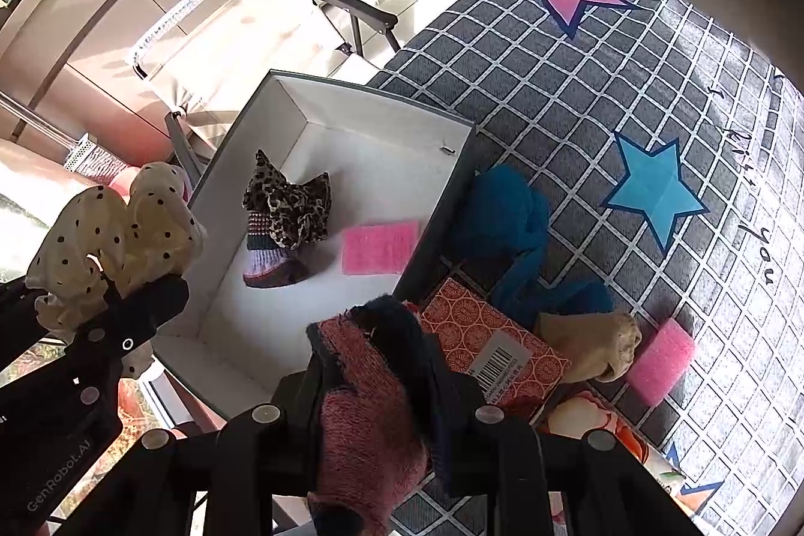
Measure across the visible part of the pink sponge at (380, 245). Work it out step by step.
Actual span ≈ 4.6 cm
Edges: (380, 223), (380, 274)
Apparent span = 274 - 223 = 51 px
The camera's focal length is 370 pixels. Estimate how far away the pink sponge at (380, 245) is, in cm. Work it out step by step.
Depth = focal length · actual span / apparent span = 370 · 4.6 / 51 = 33.4 cm
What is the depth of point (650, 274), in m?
0.28
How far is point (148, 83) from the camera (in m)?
0.63
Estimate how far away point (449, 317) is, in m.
0.18
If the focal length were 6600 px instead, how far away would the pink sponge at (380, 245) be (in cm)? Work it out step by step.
Depth = focal length · actual span / apparent span = 6600 · 4.6 / 51 = 595.3 cm
